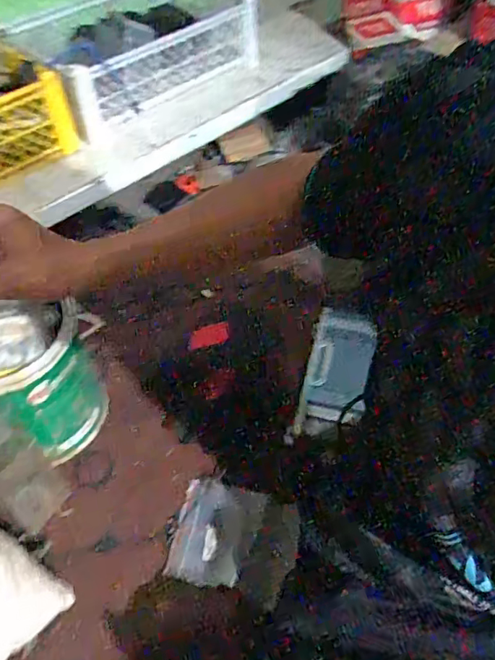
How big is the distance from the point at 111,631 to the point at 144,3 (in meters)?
1.169

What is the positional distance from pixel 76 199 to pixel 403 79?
0.609m

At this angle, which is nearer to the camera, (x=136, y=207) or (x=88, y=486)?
(x=88, y=486)

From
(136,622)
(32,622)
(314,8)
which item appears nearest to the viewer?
(32,622)

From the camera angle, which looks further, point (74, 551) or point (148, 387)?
point (148, 387)

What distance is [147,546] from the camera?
2.056 feet

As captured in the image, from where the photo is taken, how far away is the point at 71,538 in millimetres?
639

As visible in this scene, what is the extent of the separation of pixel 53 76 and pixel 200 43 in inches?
11.88

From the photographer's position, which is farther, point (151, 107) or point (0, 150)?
point (151, 107)

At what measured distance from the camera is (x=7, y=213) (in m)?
0.427

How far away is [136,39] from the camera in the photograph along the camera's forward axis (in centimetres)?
95.6

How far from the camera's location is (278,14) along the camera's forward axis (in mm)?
1282

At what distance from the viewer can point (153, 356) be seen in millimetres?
718

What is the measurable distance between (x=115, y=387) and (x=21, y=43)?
2.500 ft

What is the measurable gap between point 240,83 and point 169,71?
210 millimetres

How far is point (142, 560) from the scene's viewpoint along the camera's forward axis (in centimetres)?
61.9

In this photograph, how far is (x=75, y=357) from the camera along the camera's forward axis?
24.69 inches

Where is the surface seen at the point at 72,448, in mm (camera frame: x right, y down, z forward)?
(-233, 157, 700)

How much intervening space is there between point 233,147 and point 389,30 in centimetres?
39.9

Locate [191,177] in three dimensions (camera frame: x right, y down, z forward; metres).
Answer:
(-0.118, -0.318, 1.087)

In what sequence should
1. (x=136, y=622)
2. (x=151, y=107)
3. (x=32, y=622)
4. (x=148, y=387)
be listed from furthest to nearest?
(x=151, y=107)
(x=148, y=387)
(x=136, y=622)
(x=32, y=622)

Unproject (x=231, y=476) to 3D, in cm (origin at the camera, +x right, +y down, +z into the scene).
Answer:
(-2.1, 18.6, 67.8)

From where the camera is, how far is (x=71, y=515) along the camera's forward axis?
65.5 centimetres
